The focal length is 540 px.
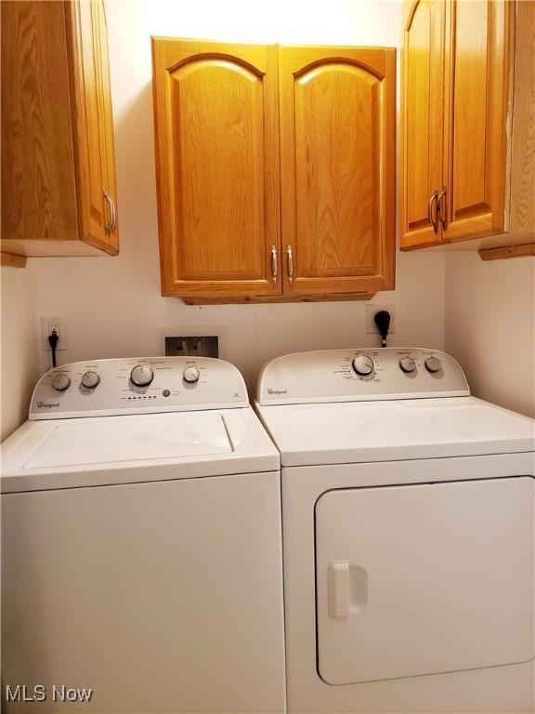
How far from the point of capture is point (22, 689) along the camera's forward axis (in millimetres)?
1224

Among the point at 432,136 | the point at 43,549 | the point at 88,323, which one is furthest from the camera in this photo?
the point at 88,323

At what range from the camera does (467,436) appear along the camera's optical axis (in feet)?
4.54

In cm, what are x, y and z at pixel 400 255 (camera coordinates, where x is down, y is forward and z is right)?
(-40, 211, 52)

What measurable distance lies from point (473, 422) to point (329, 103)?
1088mm

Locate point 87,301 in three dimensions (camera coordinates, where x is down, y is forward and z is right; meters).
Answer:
(-0.20, 1.94, -0.65)

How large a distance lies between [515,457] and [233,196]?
1.12m

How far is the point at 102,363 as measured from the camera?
1.79 meters

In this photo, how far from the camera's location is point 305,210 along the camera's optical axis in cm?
176

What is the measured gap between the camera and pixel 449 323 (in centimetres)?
213

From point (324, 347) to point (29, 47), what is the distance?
1.33 metres

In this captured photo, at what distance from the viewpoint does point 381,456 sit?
1.31 meters

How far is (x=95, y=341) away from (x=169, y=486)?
903 mm

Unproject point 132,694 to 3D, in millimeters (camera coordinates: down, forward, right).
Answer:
(792, 1264, -317)

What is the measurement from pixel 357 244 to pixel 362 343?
0.46 m

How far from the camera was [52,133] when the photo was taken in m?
1.24

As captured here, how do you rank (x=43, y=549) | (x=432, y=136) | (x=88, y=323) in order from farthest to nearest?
(x=88, y=323), (x=432, y=136), (x=43, y=549)

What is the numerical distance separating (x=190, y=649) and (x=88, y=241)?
3.34 feet

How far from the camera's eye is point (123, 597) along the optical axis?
123 cm

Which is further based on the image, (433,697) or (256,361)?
(256,361)

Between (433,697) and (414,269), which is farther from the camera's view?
(414,269)

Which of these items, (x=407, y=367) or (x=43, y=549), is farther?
(x=407, y=367)

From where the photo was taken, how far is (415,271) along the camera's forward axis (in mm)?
2123
